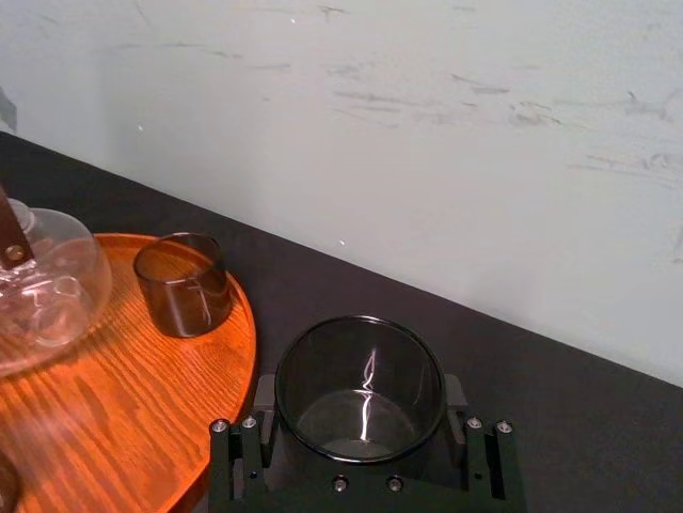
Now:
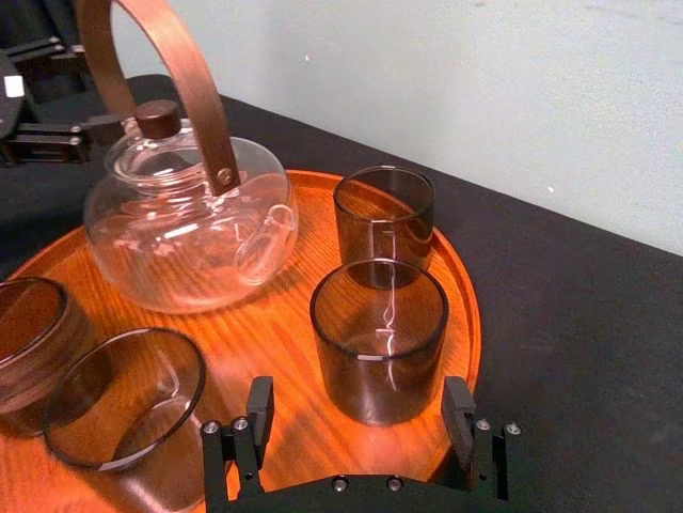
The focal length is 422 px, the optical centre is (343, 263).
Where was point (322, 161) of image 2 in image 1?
[155, 222]
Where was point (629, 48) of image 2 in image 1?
[369, 140]
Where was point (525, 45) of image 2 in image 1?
[304, 132]
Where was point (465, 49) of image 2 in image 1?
[264, 131]
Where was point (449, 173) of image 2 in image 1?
[270, 230]
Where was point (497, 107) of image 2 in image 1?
[295, 177]
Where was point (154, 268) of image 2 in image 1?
out of view
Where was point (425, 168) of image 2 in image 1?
[248, 226]
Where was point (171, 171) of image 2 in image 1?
out of view
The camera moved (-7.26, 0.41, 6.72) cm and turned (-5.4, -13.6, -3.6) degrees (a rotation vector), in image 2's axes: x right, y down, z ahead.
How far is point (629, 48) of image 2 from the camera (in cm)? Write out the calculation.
Match in image 1: (369, 140)
Lens distortion: small
With the camera's turn undone = (369, 140) rotated by (5.4, 13.6, 3.6) degrees = (486, 94)
Parallax in x = 486 - 629 = -143 px
Pixels from centre = 486 - 343 = 143 px
Depth = (focal length * move right - pixels from centre * move ahead) / parallax = (422 * (-7.26) - 143 * 6.72) / (-143) = (-3063.72 - 960.96) / (-143) = -4024.68 / (-143) = 28.1 cm
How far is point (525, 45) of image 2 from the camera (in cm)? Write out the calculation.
Match in image 1: (304, 132)
Lens distortion: small
With the camera's turn undone = (304, 132) rotated by (5.4, 13.6, 3.6) degrees = (415, 86)
Parallax in x = 415 - 525 = -110 px
Pixels from centre = 415 - 343 = 72 px
Depth = (focal length * move right - pixels from centre * move ahead) / parallax = (422 * (-7.26) - 72 * 6.72) / (-110) = (-3063.72 - 483.84) / (-110) = -3547.56 / (-110) = 32.3 cm
